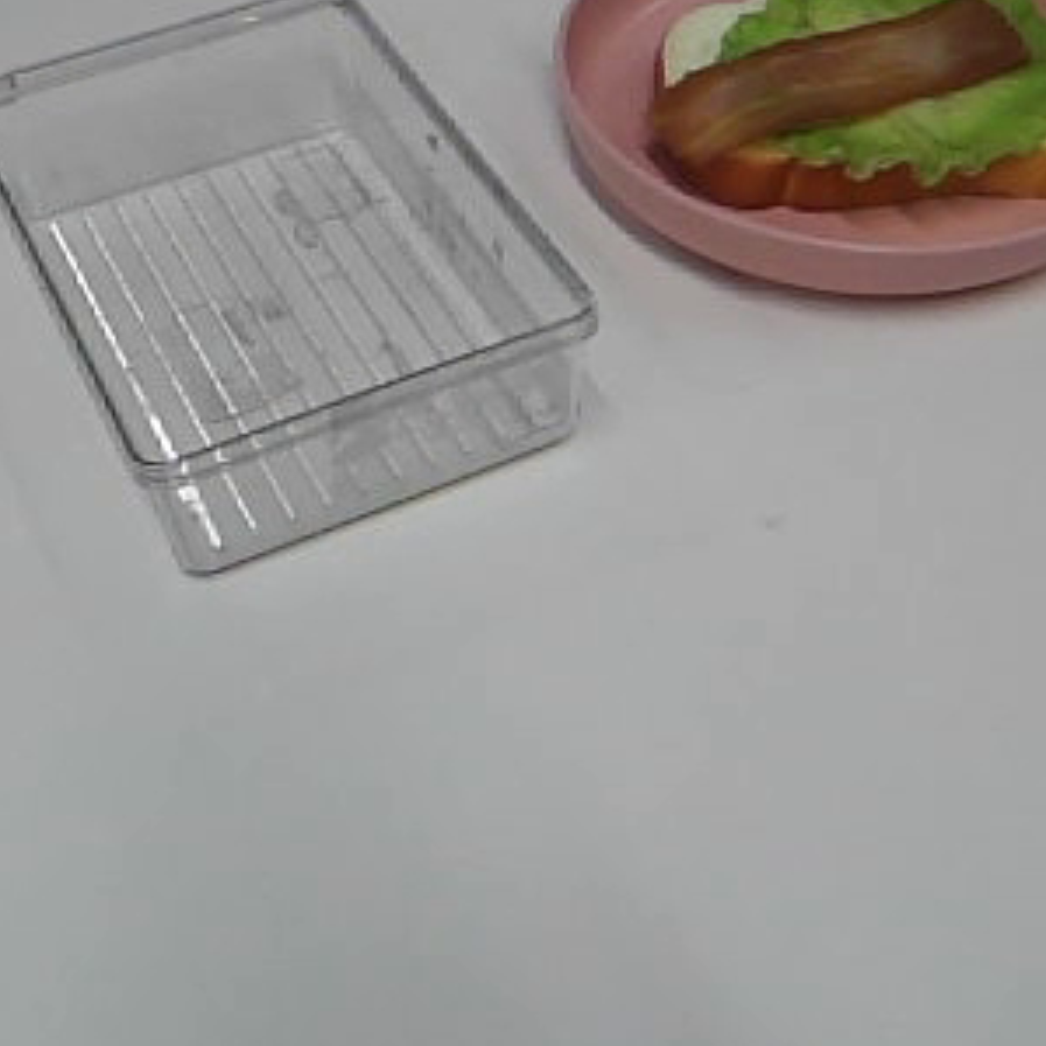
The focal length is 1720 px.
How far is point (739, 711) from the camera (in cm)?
43.6
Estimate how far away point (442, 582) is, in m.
0.467
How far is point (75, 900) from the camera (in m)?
0.407
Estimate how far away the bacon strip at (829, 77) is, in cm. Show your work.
Actual span ≈ 12.1 cm
Edges: (656, 128), (1012, 25)
Apparent span = √((1012 − 656)² + (128 − 25)²) = 371 px
Depth = focal length × actual span / apparent span = 1720 × 12.1 / 371 = 56.1 cm
